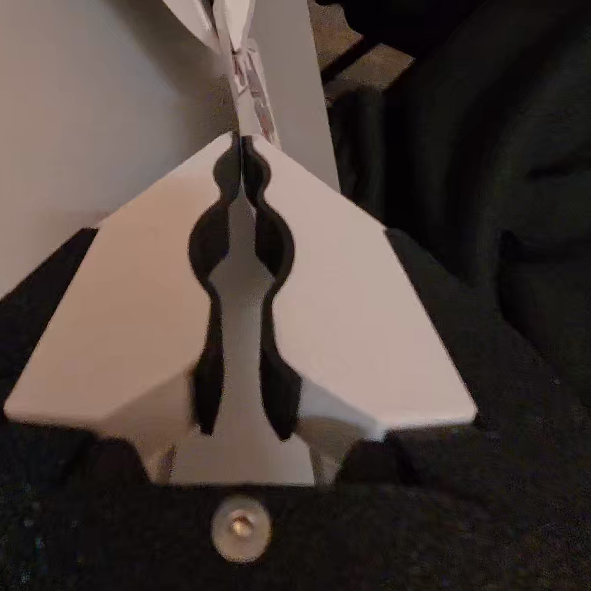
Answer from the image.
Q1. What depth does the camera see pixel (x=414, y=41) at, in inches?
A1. Approximately 14.9 inches.

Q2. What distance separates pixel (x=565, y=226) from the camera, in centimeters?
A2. It's about 26.3 centimeters away.

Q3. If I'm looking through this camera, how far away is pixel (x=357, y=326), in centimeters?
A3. I'd say 8.1 centimeters.

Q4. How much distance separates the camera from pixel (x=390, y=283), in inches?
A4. Roughly 3.5 inches.

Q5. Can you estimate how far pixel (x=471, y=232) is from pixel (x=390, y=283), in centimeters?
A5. I get 20.5 centimeters.

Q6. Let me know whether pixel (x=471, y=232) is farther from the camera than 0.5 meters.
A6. No

